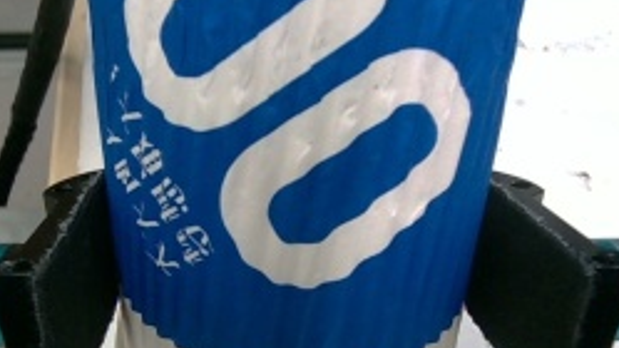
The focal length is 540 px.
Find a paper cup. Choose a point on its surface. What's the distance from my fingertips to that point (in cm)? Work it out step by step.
Where the fingertips would meet: pixel (286, 266), depth: about 11.2 cm
Paper cup: pixel (304, 55), depth: about 6.5 cm
Forward = object depth - fingertip depth = 6.5 - 11.2 = -4.7 cm
Right of the fingertips: about -0.1 cm
Down from the fingertips: about -2.8 cm
Distance = sqrt(forward^2 + right^2 + down^2) = sqrt((-4.7)^2 + (-0.1)^2 + (-2.8)^2) = 5.5 cm
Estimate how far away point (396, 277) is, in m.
0.080
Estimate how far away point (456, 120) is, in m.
0.072
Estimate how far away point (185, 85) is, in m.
0.070
